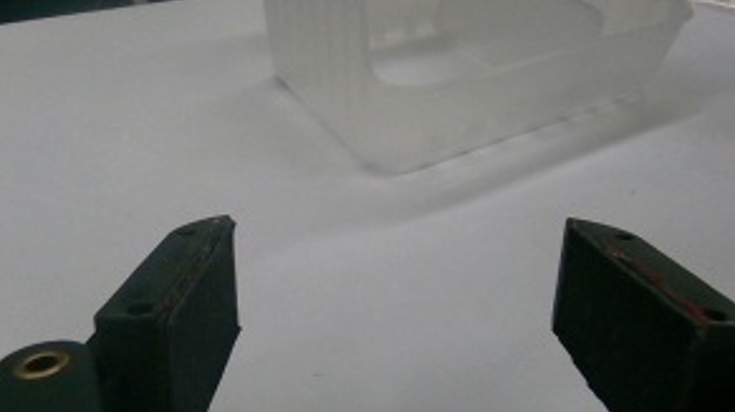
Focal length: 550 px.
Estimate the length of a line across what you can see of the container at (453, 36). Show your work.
Actual size ≈ 23.0 cm
Opposite edges: (271, 46), (668, 46)
Apparent size = 668 − 271 = 397 px
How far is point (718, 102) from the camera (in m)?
0.35
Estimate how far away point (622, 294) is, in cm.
8.2
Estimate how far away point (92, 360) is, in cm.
6.7
